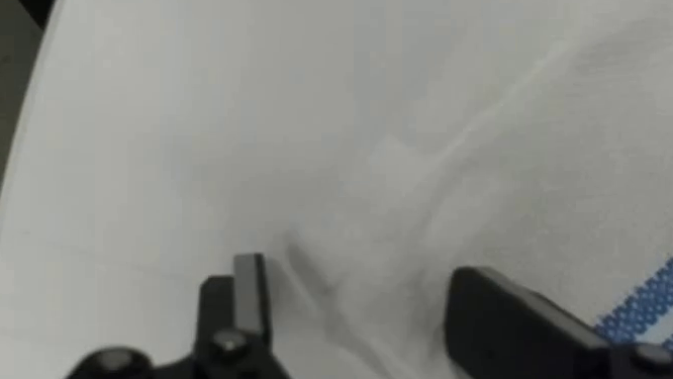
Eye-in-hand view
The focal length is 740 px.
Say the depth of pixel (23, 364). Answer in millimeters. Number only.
168
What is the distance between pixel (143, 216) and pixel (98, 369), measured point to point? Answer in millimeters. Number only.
60
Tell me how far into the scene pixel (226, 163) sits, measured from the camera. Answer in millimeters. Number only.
168
